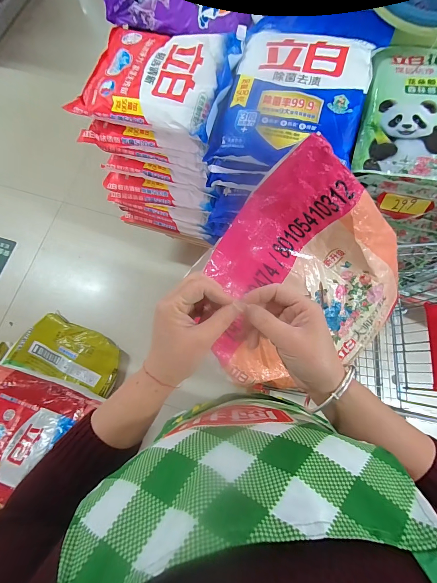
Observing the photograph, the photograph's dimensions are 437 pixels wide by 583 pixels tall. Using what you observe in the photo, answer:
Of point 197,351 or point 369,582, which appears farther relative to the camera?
point 197,351

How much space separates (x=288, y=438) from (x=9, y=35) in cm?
270.4

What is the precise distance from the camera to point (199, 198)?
971 mm

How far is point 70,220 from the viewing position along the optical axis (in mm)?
1462

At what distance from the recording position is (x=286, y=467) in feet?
0.652

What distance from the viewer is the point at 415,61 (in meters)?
0.695

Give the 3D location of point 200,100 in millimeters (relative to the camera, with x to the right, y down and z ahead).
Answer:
(-45, -485, 728)

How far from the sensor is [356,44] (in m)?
0.679

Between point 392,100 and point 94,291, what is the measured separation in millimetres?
1319

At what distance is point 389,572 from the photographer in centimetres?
15.2

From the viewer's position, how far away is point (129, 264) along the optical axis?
1.449 metres

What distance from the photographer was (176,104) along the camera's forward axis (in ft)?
2.360

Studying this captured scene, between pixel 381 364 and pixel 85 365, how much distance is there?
114.8 cm

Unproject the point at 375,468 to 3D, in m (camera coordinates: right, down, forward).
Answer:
(0.110, 0.124, 0.202)

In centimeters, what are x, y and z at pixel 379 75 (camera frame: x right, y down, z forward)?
(39.3, -52.6, 69.9)

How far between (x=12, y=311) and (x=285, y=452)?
60.17 inches

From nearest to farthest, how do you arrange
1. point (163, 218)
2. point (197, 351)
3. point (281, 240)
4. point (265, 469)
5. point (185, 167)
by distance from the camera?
point (265, 469)
point (197, 351)
point (281, 240)
point (185, 167)
point (163, 218)

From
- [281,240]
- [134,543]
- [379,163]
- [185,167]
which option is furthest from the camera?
[185,167]

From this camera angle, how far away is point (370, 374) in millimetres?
902

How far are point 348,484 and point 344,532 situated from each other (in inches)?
1.34

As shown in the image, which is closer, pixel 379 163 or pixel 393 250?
pixel 393 250

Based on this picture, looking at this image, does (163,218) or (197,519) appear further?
(163,218)

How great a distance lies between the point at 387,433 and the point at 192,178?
0.836m
